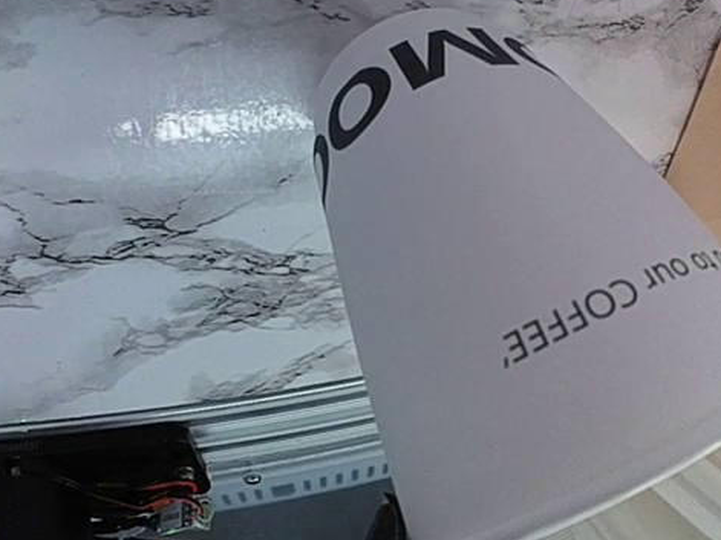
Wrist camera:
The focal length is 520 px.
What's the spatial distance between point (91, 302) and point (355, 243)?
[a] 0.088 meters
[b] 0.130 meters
b

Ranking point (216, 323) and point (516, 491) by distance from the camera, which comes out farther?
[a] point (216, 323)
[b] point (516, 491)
a

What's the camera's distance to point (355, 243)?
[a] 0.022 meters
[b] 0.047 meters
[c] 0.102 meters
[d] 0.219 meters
c

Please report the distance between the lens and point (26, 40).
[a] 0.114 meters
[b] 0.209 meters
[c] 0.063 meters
a

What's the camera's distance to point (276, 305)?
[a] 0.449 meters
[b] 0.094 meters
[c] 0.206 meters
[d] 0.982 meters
c

